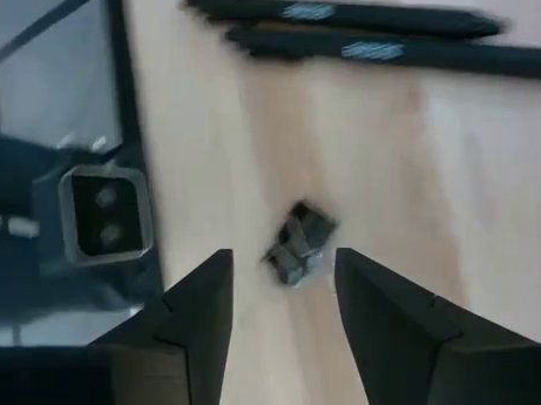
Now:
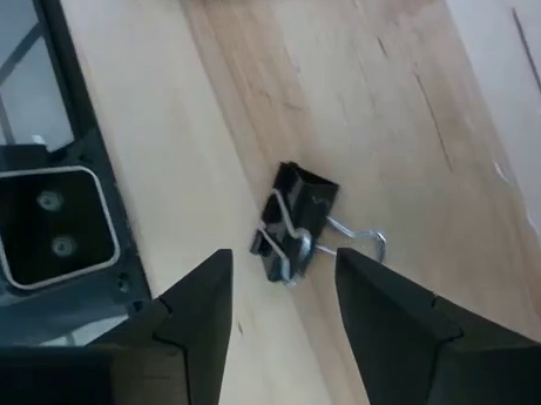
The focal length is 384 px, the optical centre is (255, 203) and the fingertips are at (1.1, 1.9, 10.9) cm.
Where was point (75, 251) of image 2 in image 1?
[121, 238]
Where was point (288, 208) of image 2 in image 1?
[304, 232]
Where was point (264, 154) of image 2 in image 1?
[284, 190]
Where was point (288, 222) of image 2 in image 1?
[297, 243]
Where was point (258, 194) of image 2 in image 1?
[276, 218]
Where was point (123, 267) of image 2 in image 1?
[145, 259]
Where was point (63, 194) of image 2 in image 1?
[118, 193]
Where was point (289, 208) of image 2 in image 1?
[304, 232]
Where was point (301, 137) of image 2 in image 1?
[315, 183]
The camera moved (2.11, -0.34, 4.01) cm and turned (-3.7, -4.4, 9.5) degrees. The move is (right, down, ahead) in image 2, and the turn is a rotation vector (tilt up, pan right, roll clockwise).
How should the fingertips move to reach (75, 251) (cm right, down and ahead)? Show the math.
Same point in image 1: (121, 238)
Lens distortion: small
With the camera's turn undone = (121, 238) rotated by (3.7, 4.4, -9.5) degrees = (159, 231)
Parallax in x = 159 − 75 = 84 px
Pixels from centre = 159 − 255 = -96 px
Depth = (focal length × move right − pixels from centre × move ahead) ÷ parallax = (384 × 2.11 − (-96) × 4.01) ÷ 84 = (810.24 − (-384.96)) ÷ 84 = 1195.2 ÷ 84 = 14.2 cm
Right of the camera = (x − centre x) × depth ÷ focal length = (75 − 255) × 14.2 ÷ 384 = -6.7 cm
Down from the camera = (y − centre y) × depth ÷ focal length = (251 − 203) × 14.2 ÷ 384 = 1.8 cm
Offset = (right, down, depth) − fingertips = (-6.7, 1.8, 14.2) − (1.1, 1.9, 10.9) = (-7.8, -0.1, 3.3) cm
Would closing now pinch that exact spot? no
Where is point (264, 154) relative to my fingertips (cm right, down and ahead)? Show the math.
Same point in image 1: (284, 190)
Lens distortion: small
With the camera's turn undone = (284, 190) rotated by (3.7, 4.4, -9.5) degrees = (309, 158)
Parallax in x = 309 − 264 = 45 px
Pixels from centre = 309 − 255 = 54 px
Depth = (focal length × move right − pixels from centre × move ahead) ÷ parallax = (384 × 2.11 − 54 × 4.01) ÷ 45 = (810.24 − 216.54) ÷ 45 = 593.7 ÷ 45 = 13.2 cm
Right of the camera = (x − centre x) × depth ÷ focal length = (264 − 255) × 13.2 ÷ 384 = 0.3 cm
Down from the camera = (y − centre y) × depth ÷ focal length = (154 − 203) × 13.2 ÷ 384 = -1.7 cm
Offset = (right, down, depth) − fingertips = (0.3, -1.7, 13.2) − (1.1, 1.9, 10.9) = (-0.8, -3.6, 2.3) cm
Would closing now pinch that exact spot? no
